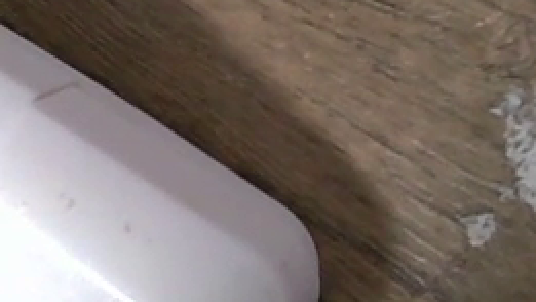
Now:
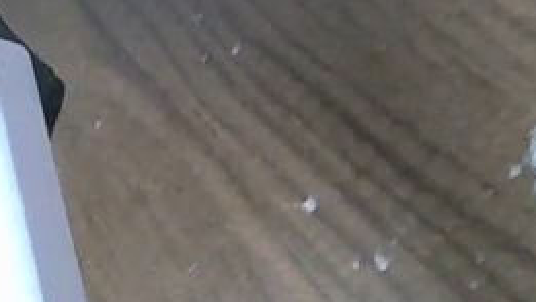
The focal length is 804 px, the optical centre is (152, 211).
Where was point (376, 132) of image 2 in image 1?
hidden
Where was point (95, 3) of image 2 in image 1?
out of view
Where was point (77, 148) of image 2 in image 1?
out of view
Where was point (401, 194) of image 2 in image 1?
out of view
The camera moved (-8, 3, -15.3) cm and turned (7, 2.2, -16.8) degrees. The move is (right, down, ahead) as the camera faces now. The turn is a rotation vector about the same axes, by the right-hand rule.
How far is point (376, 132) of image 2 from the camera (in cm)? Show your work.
Match in image 1: hidden, so can't triangulate
Estimated depth: about 25.9 cm
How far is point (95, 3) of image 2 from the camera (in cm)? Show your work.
Match in image 1: out of view, so can't triangulate
Estimated depth: about 35.7 cm
